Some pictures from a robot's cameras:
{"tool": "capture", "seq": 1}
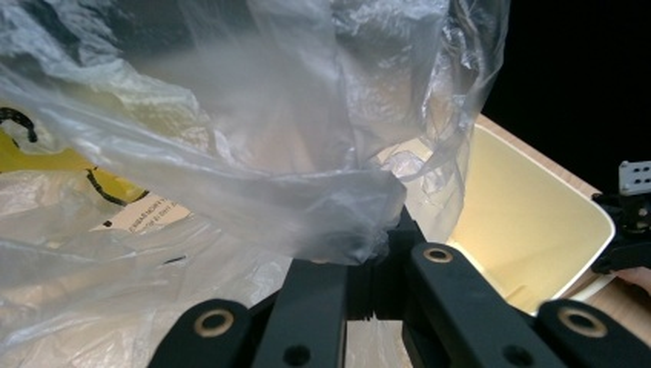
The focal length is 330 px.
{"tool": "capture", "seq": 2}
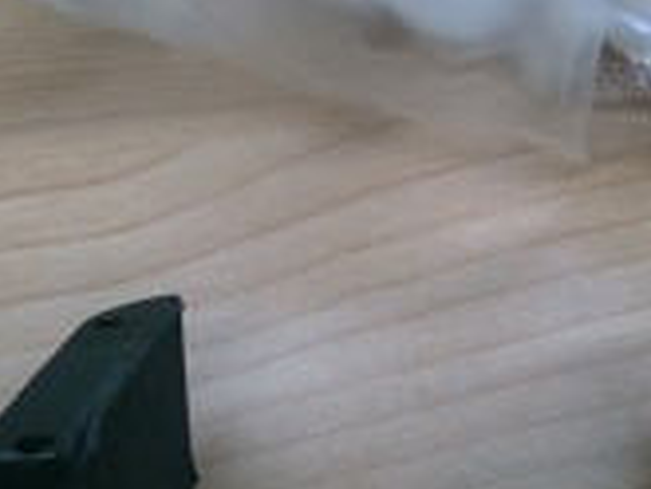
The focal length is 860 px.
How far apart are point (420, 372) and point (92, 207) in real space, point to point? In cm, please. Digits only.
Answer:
5.5
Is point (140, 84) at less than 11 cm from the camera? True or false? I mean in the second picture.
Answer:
false
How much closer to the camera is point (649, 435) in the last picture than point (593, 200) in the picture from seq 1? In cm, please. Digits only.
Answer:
29.5
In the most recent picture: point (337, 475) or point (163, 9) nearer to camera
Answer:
point (337, 475)
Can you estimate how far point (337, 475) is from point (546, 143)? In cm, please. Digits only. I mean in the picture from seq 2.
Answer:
6.0
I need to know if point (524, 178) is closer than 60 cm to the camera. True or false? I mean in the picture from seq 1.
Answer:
true
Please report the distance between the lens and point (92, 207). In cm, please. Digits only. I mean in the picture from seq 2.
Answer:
13.0
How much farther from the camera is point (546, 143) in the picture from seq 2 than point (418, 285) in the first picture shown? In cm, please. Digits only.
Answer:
6.0
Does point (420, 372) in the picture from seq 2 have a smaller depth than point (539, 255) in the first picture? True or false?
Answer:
true
